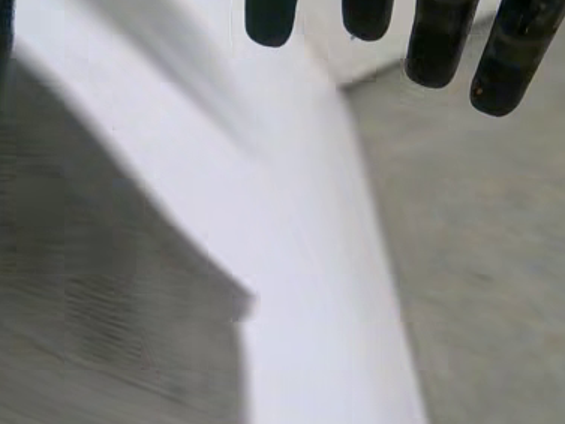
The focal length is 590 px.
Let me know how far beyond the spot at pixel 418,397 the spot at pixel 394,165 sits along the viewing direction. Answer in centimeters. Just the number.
17.1

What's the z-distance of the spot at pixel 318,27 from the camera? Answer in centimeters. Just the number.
81.3

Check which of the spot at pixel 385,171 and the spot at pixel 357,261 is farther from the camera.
spot at pixel 385,171

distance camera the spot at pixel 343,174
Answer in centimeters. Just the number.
72.8

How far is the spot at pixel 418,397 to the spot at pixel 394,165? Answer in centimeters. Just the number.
31.7

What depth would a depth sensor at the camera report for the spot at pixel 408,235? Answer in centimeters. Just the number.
76.0

